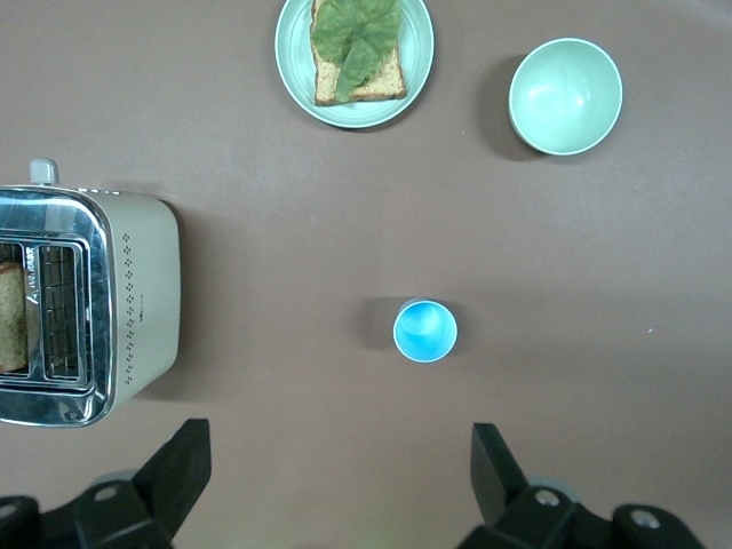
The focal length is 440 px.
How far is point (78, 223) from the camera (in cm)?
43.4
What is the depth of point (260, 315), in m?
0.63
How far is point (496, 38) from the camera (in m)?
0.57
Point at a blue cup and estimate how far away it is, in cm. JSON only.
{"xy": [426, 326], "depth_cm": 60.5}
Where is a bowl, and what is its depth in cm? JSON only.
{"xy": [565, 94], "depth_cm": 56.8}
